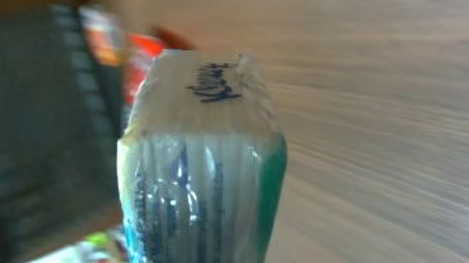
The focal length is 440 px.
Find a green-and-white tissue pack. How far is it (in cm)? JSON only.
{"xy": [201, 145], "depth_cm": 6.0}
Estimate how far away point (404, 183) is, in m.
0.193
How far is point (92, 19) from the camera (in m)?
0.597
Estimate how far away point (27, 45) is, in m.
0.636
